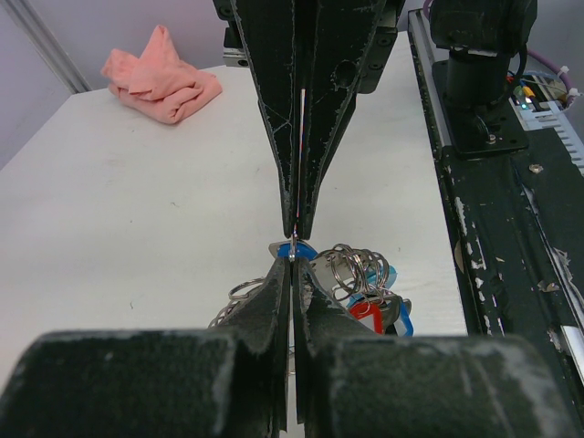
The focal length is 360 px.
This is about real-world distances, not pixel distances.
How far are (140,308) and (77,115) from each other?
523 mm

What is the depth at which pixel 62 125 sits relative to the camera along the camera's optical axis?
674 mm

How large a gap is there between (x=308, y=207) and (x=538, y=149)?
315mm

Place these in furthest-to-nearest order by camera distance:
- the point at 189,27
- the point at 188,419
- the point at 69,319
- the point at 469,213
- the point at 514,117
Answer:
the point at 189,27, the point at 514,117, the point at 69,319, the point at 469,213, the point at 188,419

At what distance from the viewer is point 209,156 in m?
0.490

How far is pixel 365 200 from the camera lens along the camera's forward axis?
372mm

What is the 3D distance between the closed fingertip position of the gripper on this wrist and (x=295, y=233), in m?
0.020

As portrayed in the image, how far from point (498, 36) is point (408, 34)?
307 millimetres

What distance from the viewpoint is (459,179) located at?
0.357 m

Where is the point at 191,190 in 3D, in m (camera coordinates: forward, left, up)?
(0.452, 0.135, 0.036)

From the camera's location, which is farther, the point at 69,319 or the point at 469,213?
the point at 69,319

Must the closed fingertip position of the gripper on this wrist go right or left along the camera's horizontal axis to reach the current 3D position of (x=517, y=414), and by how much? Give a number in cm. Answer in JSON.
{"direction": "right", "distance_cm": 2.1}

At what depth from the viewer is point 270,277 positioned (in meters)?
0.116

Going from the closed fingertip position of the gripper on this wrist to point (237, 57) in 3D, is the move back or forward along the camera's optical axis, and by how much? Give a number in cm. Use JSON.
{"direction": "forward", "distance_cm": 2.4}

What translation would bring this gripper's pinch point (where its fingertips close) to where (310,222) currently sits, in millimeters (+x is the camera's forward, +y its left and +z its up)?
(13, -8, 17)

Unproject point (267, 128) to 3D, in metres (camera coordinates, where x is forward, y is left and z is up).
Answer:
(0.140, 0.012, 0.035)

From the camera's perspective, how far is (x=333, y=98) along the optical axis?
12.8cm

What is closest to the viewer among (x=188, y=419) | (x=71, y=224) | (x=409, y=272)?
(x=188, y=419)

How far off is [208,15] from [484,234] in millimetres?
619

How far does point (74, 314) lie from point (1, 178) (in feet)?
1.277

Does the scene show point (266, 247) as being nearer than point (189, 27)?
Yes

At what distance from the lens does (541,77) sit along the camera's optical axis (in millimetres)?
430

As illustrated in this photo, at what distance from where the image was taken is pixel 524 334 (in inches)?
9.91

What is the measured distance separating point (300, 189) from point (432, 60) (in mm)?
460

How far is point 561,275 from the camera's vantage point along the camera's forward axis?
0.269 m

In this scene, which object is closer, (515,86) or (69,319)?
(69,319)

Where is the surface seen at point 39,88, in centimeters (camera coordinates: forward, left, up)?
(71.9, 52.7, 26.6)
